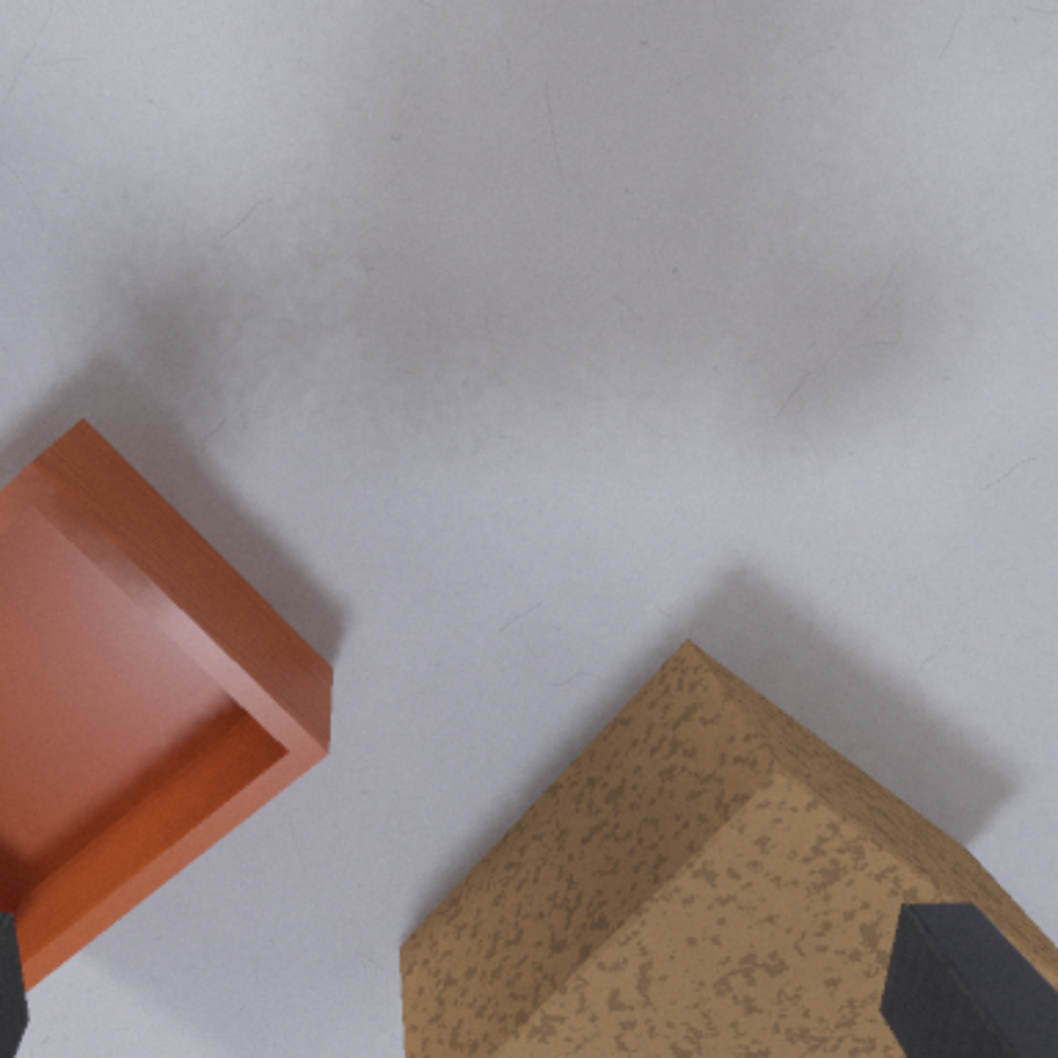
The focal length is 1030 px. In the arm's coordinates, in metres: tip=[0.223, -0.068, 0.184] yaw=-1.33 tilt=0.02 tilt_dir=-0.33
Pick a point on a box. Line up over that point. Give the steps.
Box: pixel (695, 896)
Spot straight below the gripper: (411, 609)
Gap right in the image ≈ 0.049 m
Gap up in the image ≈ -0.034 m
Image right, in the arm's axes = (cos(yaw), sin(yaw)) = (cos(-1.33), sin(-1.33)) = (0.238, -0.971)
Image up, in the arm's axes = (-sin(yaw), cos(yaw)) = (0.971, 0.238)
Move = gap right · image right + gap up · image up = 0.049 · (0.238, -0.971) + (-0.034) · (0.971, 0.238) = (-0.021, -0.056) m
Goal = tip + move = (0.223, -0.068) + (-0.021, -0.056) = (0.202, -0.124) m
Length of the move = √((-0.021)² + (-0.056)²) = 0.060 m
Lined up before the move (within 0.02 m)? 0.060 ≥ 0.02, so no
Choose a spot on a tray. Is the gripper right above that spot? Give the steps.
Tray: pixel (28, 723)
Spot straight below the gripper: (411, 609)
Gap right in the image ≈ -0.087 m
Gap up in the image ≈ -0.026 m
Image right, in the arm's axes = (cos(yaw), sin(yaw)) = (cos(-1.33), sin(-1.33)) = (0.238, -0.971)
Image up, in the arm's axes = (-sin(yaw), cos(yaw)) = (0.971, 0.238)
Move = gap right · image right + gap up · image up = -0.087 · (0.238, -0.971) + (-0.026) · (0.971, 0.238) = (-0.046, 0.078) m
Goal = tip + move = (0.223, -0.068) + (-0.046, 0.078) = (0.177, 0.010) m
Length of the move = √((-0.046)² + 0.078²) = 0.091 m
Lined up (within 0.02 m)? 0.091 ≥ 0.02, so no
